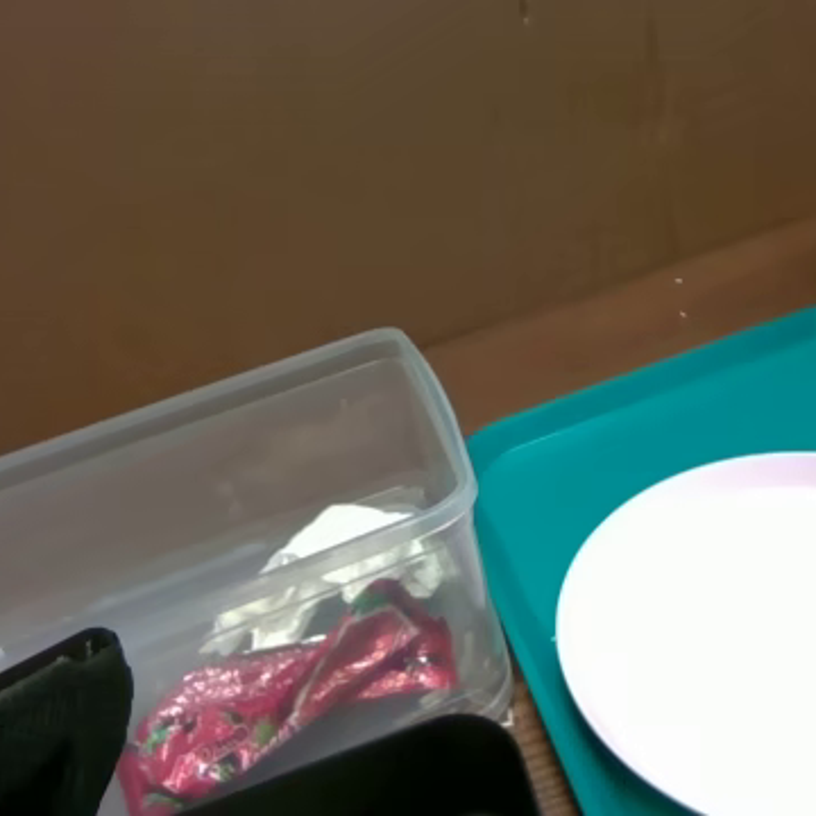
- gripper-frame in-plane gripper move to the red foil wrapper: 97mm to the left; 162mm down
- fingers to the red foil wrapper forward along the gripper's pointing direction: 139mm
